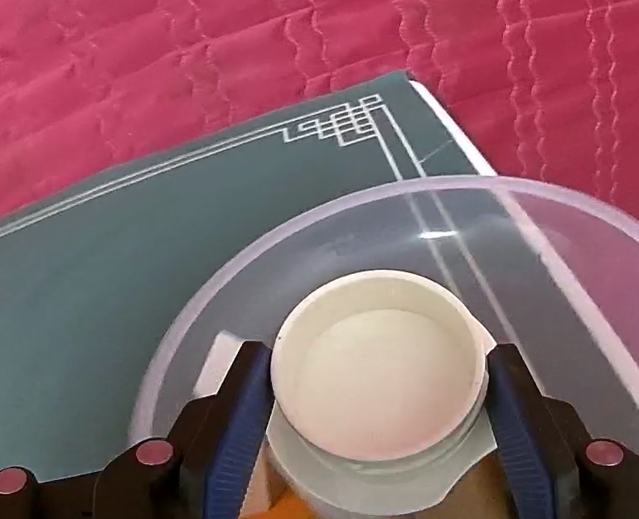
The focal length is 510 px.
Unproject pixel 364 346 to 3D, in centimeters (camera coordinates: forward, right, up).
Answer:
(12.1, 1.0, -2.1)

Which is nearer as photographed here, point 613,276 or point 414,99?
point 613,276

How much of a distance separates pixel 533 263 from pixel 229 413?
182 mm

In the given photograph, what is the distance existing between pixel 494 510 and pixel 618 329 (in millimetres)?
102

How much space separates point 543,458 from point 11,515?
0.086 meters

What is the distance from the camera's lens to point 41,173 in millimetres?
461

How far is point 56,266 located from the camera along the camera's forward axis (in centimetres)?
36.2

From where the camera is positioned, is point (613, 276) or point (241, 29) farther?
point (241, 29)

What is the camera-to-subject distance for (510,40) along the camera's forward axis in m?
0.434

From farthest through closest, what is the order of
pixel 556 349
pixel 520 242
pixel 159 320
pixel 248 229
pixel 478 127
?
pixel 478 127
pixel 248 229
pixel 159 320
pixel 520 242
pixel 556 349

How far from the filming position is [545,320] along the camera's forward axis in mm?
206

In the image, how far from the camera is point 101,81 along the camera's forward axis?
1.385 ft

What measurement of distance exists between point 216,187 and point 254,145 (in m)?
0.057

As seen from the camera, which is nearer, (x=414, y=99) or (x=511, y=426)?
(x=511, y=426)

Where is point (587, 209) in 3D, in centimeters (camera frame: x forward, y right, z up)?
(20.2, 11.7, 2.1)

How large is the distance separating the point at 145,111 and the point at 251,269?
0.281 meters

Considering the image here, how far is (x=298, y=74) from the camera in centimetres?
44.3

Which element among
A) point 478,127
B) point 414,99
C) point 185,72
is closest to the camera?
point 414,99

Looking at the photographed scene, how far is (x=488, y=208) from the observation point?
23.5 cm

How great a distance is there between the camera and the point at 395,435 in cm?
10.7

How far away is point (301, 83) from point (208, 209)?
169 mm

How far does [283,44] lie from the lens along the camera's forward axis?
425mm

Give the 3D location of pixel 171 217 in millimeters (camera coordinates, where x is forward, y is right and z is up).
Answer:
(362, -109, 29)
